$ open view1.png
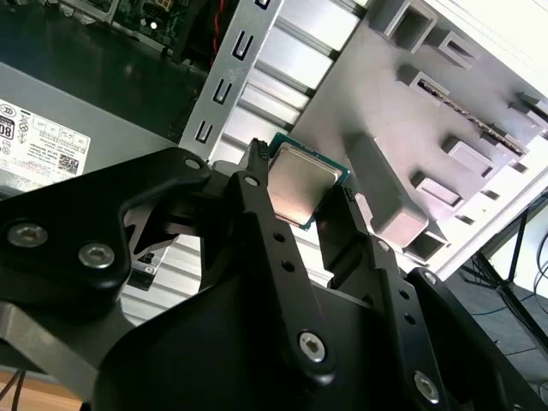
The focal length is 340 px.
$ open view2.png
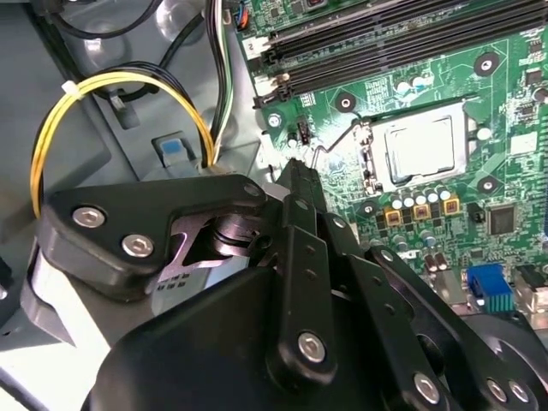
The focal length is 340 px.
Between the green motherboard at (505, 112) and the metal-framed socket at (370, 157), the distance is 7.9 cm.
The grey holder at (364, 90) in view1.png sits 31.8 cm from the camera.
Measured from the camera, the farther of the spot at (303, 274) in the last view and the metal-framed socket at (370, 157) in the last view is the metal-framed socket at (370, 157) in the last view.
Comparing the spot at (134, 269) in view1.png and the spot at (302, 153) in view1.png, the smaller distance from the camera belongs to the spot at (302, 153) in view1.png.
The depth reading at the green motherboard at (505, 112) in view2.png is 19.3 cm.
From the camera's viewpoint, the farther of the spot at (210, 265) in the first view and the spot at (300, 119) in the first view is the spot at (300, 119) in the first view.
